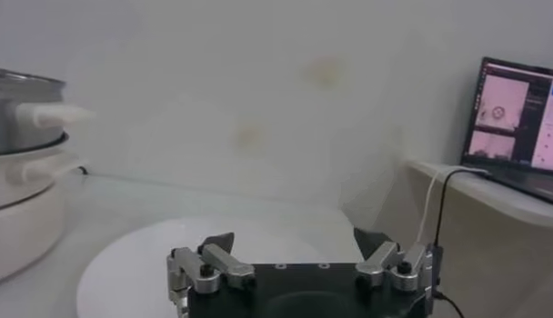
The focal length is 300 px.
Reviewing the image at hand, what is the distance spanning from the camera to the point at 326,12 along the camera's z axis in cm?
67.3

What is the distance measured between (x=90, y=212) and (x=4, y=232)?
216 millimetres

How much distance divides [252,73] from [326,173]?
0.295 m

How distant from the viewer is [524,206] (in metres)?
0.421

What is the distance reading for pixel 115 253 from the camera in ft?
1.248

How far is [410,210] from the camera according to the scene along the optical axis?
77.0cm

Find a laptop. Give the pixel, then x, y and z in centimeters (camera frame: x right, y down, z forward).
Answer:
(525,117), at (58.5, -9.7, 69.0)

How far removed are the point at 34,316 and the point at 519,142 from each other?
3.051 ft

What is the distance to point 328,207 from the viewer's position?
0.741 meters

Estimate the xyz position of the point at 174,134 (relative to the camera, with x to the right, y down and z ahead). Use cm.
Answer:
(-23.8, -5.6, 70.4)

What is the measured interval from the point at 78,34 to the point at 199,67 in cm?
27.5

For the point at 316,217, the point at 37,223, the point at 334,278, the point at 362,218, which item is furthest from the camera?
the point at 362,218

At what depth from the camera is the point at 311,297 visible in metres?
0.134

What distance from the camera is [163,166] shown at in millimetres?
713

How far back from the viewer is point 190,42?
0.676 meters

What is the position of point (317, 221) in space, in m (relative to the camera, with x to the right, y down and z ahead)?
(0.090, 0.136, 0.648)

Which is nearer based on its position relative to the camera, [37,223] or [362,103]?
[37,223]

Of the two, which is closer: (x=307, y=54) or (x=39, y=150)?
(x=39, y=150)
